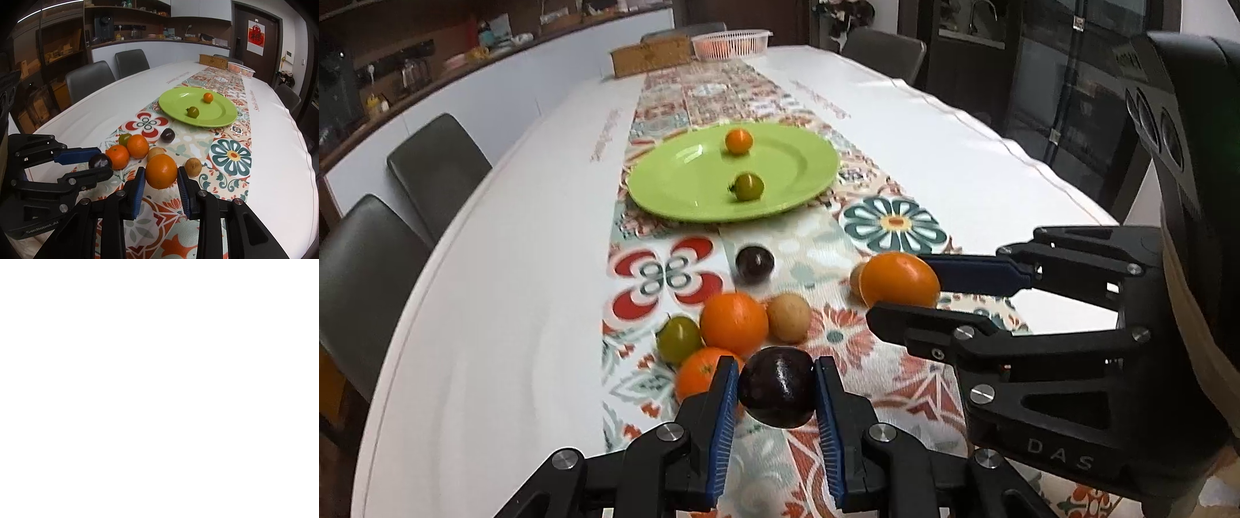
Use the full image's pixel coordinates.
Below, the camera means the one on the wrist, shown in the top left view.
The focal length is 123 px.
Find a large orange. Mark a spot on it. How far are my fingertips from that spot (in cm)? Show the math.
Where the fingertips would meet: pixel (162, 171), depth ≈ 12.9 cm
Large orange: pixel (161, 171), depth ≈ 10.7 cm
Forward = object depth − fingertip depth = 10.7 − 12.9 = -2.2 cm
Right of the fingertips ≈ -0.1 cm
Down from the fingertips ≈ -0.6 cm
Distance = √(forward² + right² + down²) = √((-2.2)² + (-0.1)² + (-0.6)²) = 2.3 cm
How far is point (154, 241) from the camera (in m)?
0.111
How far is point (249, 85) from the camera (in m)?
0.574
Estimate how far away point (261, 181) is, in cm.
15.8
